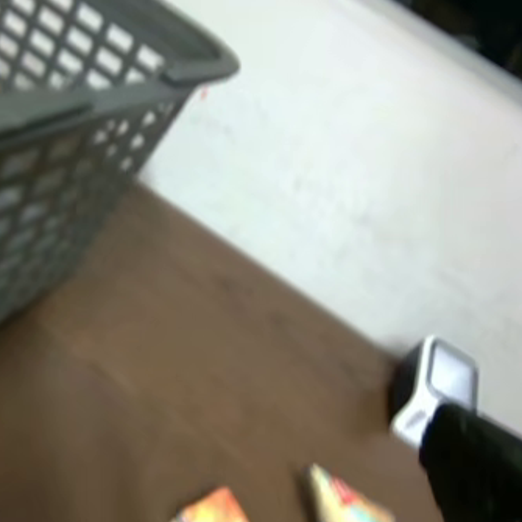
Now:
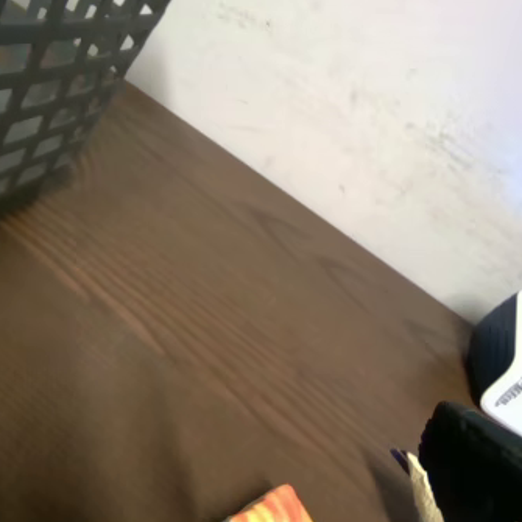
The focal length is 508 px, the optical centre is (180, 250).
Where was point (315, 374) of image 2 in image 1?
[258, 411]
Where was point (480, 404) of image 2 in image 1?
[392, 427]
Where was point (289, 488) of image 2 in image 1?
[227, 489]
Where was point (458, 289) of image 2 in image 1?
[388, 332]
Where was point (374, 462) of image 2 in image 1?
[298, 474]
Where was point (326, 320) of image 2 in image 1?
[271, 366]
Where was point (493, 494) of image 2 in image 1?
on the gripper
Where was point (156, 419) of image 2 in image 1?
[138, 449]
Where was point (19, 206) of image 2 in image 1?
[40, 295]
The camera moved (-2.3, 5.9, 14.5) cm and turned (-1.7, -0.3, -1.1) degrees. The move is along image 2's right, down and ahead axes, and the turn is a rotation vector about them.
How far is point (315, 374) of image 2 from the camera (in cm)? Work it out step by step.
In image 1: (258, 411)
Lens distortion: small
Without the rotation = (258, 411) rotated by (1.7, 0.3, 1.1) degrees = (257, 396)
Shift in x = 257 - 315 = -58 px
Pixels from centre = 257 - 180 = 77 px
Depth = (focal length * move right - pixels from centre * move ahead) / shift = (508 * (-2.3) - 77 * 14.5) / (-58) = (-1168.4 - 1116.5) / (-58) = -2284.9 / (-58) = 39.4 cm
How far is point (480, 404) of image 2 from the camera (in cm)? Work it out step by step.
In image 1: (392, 427)
Lens distortion: small
Without the rotation = (392, 427) rotated by (1.7, 0.3, 1.1) degrees = (390, 415)
Shift in x = 390 - 480 = -90 px
Pixels from centre = 390 - 180 = 210 px
Depth = (focal length * move right - pixels from centre * move ahead) / shift = (508 * (-2.3) - 210 * 14.5) / (-90) = (-1168.4 - 3045) / (-90) = -4213.4 / (-90) = 46.8 cm
